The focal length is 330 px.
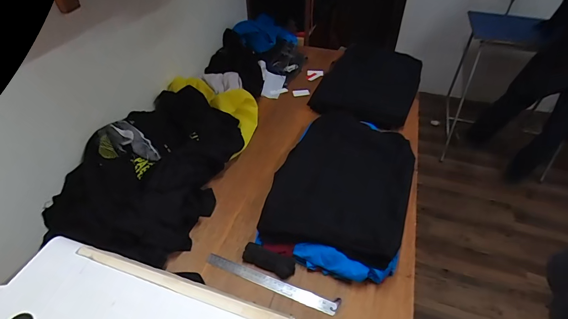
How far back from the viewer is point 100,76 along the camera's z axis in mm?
1005

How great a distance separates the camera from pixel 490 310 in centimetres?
151.7

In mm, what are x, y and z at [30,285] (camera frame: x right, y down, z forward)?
(-441, 220, 577)

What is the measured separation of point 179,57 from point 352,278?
1.04 metres

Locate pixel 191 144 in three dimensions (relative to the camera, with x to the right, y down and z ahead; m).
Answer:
(-0.263, -0.042, 0.945)

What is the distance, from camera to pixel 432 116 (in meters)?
2.67

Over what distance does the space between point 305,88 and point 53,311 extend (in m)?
1.12

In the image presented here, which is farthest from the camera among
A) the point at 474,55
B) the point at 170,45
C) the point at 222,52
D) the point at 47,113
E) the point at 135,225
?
the point at 474,55

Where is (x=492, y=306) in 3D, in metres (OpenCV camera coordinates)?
(0.962, 0.680, 1.526)

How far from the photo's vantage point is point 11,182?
2.599 feet

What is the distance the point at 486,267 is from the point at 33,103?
2.00m

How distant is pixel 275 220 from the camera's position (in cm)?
82.1

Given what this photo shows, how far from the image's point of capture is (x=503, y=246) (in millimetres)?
1804

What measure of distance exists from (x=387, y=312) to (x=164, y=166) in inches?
25.34

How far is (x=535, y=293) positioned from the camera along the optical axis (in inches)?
62.27

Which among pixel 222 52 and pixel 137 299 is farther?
pixel 222 52

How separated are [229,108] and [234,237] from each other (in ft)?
1.61

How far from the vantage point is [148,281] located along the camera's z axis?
23.27 inches

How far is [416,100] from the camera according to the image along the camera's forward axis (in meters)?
1.35

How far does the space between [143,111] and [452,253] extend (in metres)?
1.62

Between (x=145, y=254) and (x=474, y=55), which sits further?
(x=474, y=55)

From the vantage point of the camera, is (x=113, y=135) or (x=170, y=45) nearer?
(x=113, y=135)

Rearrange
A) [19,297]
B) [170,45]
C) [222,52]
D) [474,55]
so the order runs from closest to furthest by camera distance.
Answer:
1. [19,297]
2. [170,45]
3. [222,52]
4. [474,55]
